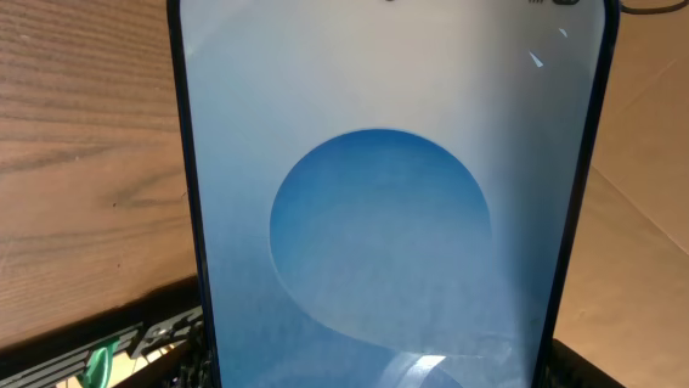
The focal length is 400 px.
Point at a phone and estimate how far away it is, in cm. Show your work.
Pixel: (390, 117)
Endpoints: (193, 218), (576, 218)
Span in the image = 576 - 193 = 383 px
Real span ~ 7.3 cm
Depth = focal length * real span / span in the image = 400 * 7.3 / 383 = 7.6 cm
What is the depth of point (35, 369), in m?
0.30
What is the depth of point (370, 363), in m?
0.09
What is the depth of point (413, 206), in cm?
7.4
